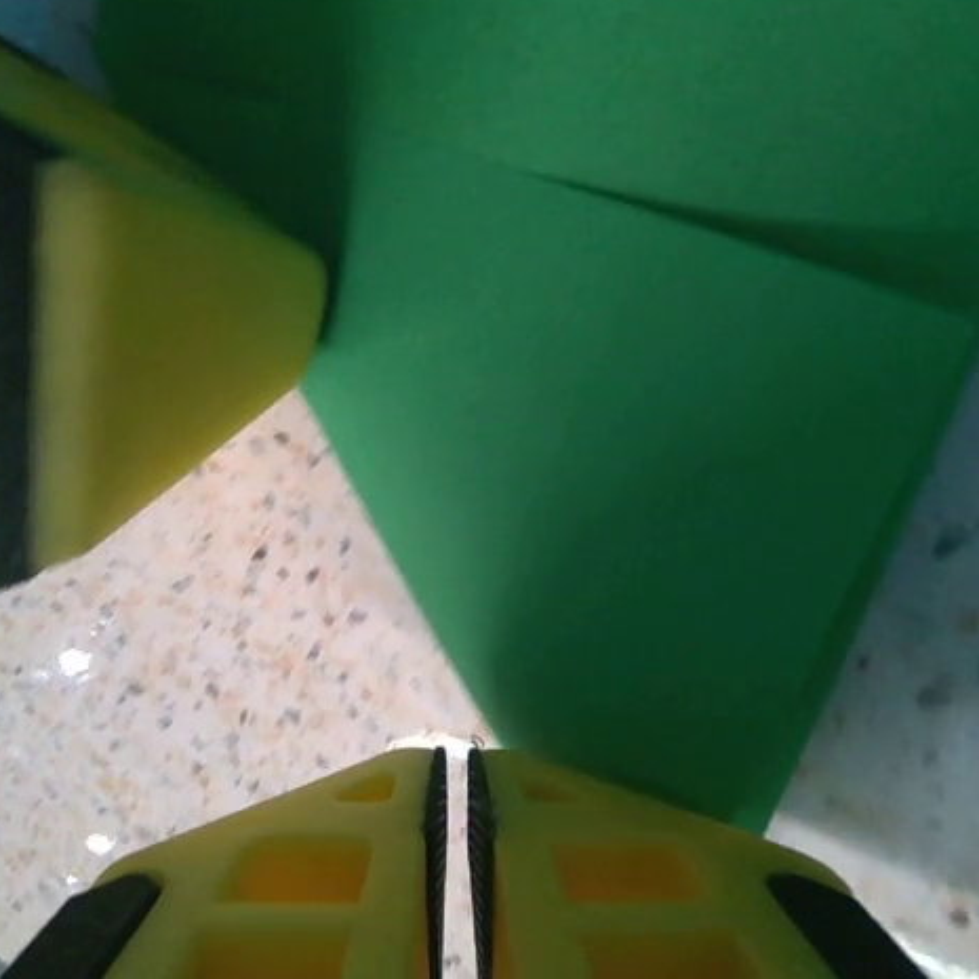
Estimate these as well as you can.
[INFO] gripper centering move for the paper seen at (653, 497): 2.0 cm right, then 3.4 cm up
[INFO] the paper seen at (653, 497) observed depth: 8.3 cm
